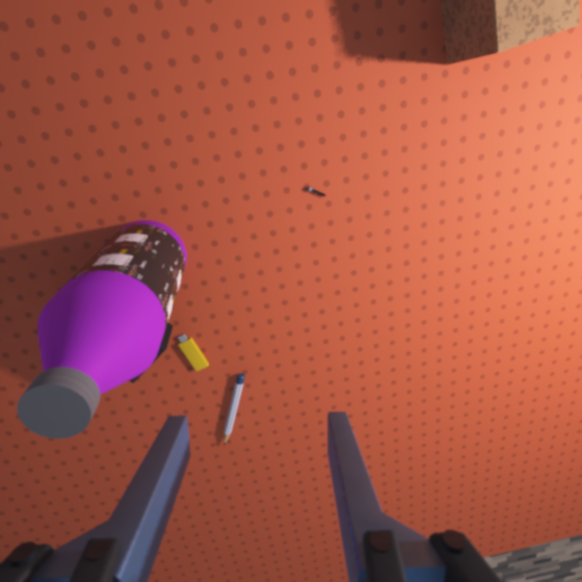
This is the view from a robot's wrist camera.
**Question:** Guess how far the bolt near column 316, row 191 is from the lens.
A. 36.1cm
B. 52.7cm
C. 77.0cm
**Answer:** A.

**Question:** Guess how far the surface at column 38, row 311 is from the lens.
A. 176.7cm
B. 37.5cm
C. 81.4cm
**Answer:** B.

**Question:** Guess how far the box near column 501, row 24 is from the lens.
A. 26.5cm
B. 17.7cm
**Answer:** A.

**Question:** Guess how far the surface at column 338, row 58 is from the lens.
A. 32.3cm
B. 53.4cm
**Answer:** A.

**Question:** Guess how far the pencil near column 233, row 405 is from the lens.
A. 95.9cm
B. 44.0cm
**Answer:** B.

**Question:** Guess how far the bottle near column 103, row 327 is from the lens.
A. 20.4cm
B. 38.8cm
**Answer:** A.

